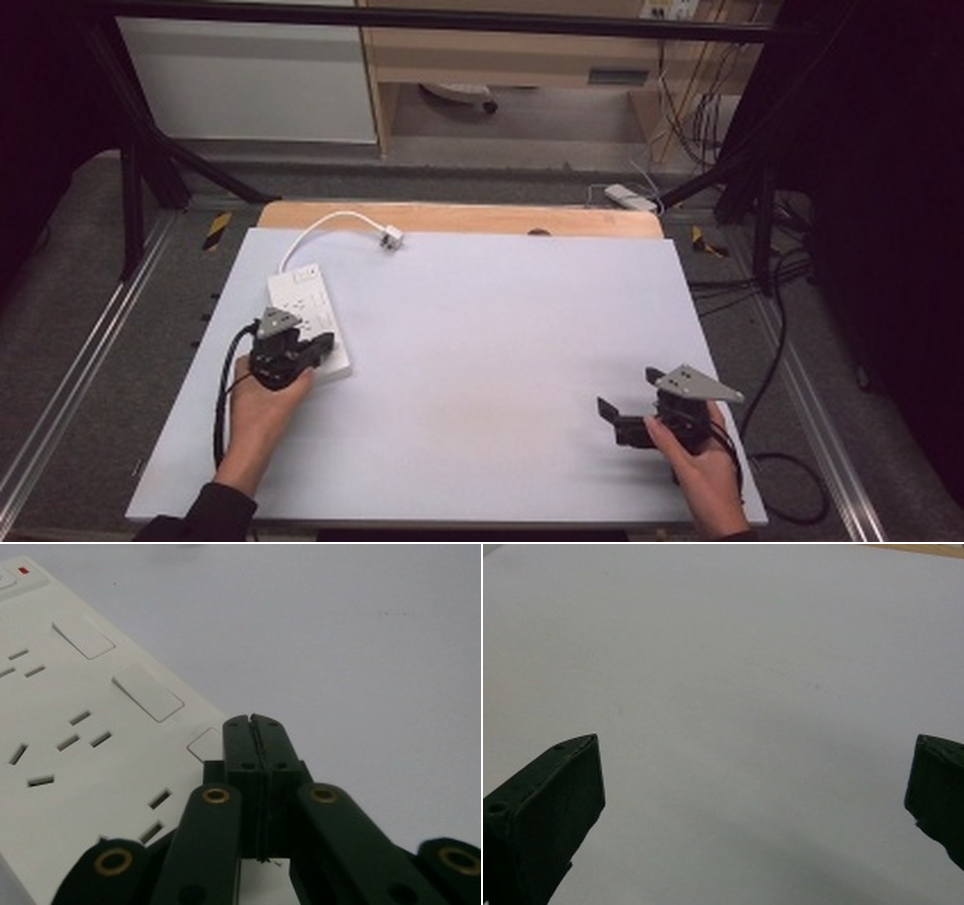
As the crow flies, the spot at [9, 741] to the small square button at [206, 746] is 6.8cm.
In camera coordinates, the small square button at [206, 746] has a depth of 12.0cm.
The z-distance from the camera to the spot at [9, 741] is 10.6cm.
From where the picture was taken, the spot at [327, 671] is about 19.3cm away.
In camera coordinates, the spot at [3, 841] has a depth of 8.8cm.
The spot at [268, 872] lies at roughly 8.7cm from the camera.
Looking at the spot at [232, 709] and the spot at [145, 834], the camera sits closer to the spot at [145, 834].
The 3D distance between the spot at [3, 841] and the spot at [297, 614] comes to 20.2cm.
